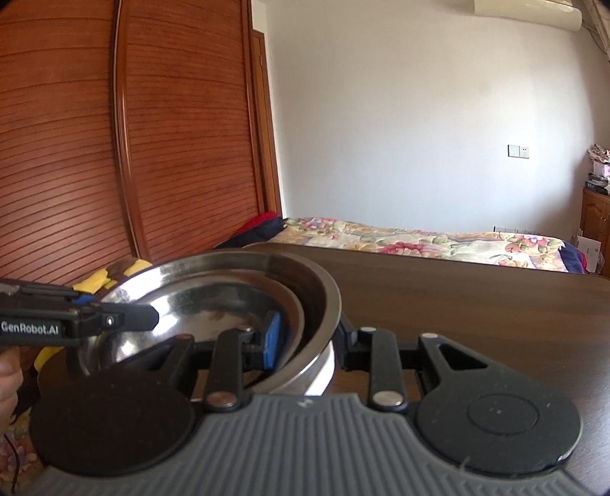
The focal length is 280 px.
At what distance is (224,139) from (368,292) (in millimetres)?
1044

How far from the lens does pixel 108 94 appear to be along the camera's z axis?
0.637m

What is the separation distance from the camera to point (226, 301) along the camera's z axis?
0.190 m

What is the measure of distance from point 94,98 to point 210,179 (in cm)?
59.1

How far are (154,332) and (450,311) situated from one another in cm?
28.0

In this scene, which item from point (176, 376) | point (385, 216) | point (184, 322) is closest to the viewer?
point (176, 376)

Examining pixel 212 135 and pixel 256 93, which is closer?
pixel 212 135

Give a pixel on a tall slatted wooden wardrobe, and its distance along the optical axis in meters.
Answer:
(114, 133), 0.699 meters

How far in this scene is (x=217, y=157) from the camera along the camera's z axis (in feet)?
3.616

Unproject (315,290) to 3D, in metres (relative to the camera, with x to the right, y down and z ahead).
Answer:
(0.005, 0.021, 0.158)

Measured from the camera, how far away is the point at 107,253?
74.6 cm

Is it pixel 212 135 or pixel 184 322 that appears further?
pixel 212 135

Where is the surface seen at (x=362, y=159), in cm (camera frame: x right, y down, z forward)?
(41.3, -69.6, 203.2)

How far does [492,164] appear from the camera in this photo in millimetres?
1581

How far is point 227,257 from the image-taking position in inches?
7.88

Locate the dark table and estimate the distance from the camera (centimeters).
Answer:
(476, 298), 28.5 centimeters

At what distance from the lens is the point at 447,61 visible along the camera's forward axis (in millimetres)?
1454

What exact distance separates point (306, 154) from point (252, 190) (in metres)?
1.058

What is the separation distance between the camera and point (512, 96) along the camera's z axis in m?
1.323
